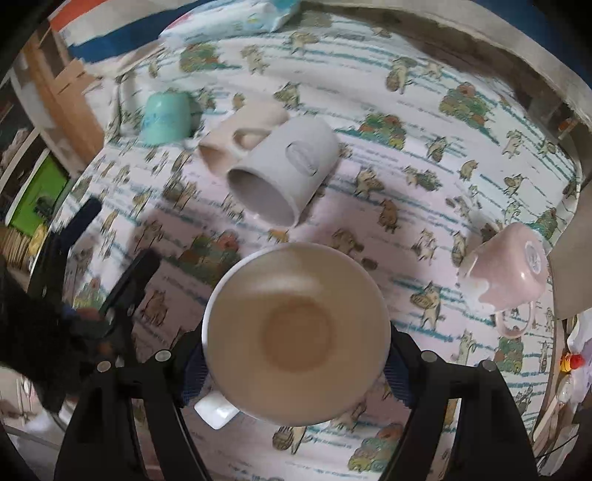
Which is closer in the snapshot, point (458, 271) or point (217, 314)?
point (217, 314)

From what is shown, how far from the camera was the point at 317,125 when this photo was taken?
0.703 ft

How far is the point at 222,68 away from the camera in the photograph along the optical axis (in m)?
0.252

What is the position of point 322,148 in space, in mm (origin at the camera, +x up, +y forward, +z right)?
(101, 210, 25)

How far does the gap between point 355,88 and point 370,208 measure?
0.546 ft

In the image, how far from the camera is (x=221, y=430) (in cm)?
15.8

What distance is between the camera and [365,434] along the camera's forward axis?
15.4 cm

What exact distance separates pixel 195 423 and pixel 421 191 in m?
0.384

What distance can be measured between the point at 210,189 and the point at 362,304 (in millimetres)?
245

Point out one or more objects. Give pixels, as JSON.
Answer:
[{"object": "white cup", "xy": [296, 355]}, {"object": "pink mug", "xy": [507, 274]}]

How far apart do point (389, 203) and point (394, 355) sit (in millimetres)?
217

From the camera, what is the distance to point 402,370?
0.070 metres

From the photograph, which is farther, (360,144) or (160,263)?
(360,144)

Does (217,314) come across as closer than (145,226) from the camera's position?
Yes

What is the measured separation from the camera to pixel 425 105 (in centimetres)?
22.2

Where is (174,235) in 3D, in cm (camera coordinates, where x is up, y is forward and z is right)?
(1.6, 24.4, -14.6)

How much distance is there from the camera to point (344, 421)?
162 mm

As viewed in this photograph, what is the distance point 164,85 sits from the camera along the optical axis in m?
0.280
